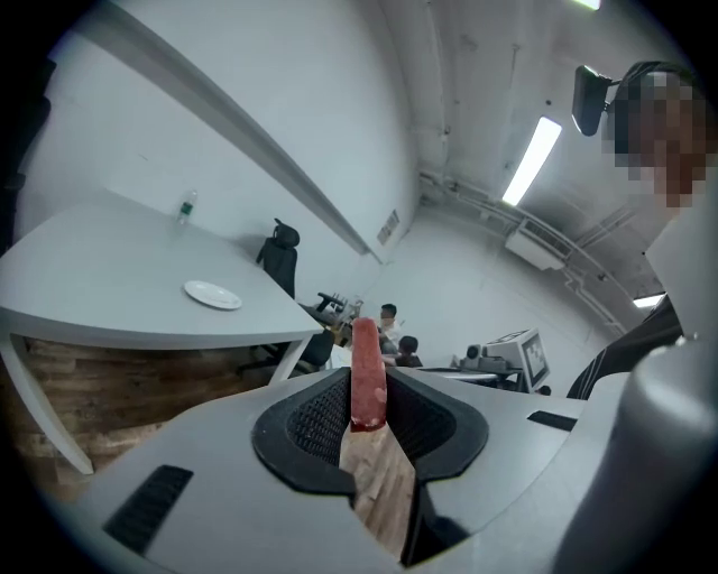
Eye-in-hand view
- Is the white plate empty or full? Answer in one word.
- Empty
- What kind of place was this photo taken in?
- It was taken indoors, in an office-like room with white walls and a wood-look floor.
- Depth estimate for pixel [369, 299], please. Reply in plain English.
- It's about 3.16 m away.
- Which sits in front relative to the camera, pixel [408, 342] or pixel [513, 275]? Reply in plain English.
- Pixel [408, 342] is closest.
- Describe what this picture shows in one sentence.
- A gripper with black fingers holds a long reddish item that looks like meat, in a white room with a table holding a plate and a bottle, and a few people around.
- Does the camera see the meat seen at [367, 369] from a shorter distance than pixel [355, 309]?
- yep
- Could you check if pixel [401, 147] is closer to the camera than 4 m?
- yep
